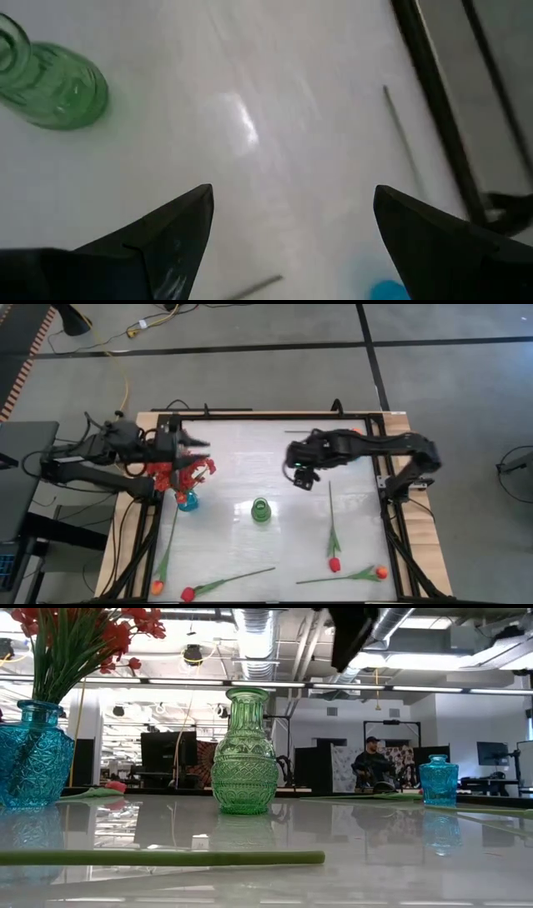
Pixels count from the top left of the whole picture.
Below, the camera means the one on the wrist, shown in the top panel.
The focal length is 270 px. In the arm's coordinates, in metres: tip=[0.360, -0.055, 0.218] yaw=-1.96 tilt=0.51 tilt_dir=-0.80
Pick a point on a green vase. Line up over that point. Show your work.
Green vase: at (49, 83)
Going straight down, the gripper lands at: (240, 187)
Gap right in the image ~ -0.154 m
Gap up in the image ~ 0.080 m
Image right, in the arm's axes = (cos(yaw), sin(yaw)) = (cos(-1.96), sin(-1.96)) = (-0.379, -0.925)
Image up, in the arm's axes = (-sin(yaw), cos(yaw)) = (0.925, -0.379)
Move = gap right * image right + gap up * image up = -0.154 * (-0.379, -0.925) + 0.080 * (0.925, -0.379) = (0.132, 0.112) m
Goal = tip + move = (0.360, -0.055) + (0.132, 0.112) = (0.492, 0.057) m
Length of the move = sqrt(0.132**2 + 0.112**2) = 0.173 m
Lined up before the move (within 0.02 m)? 0.173 >= 0.02, so no
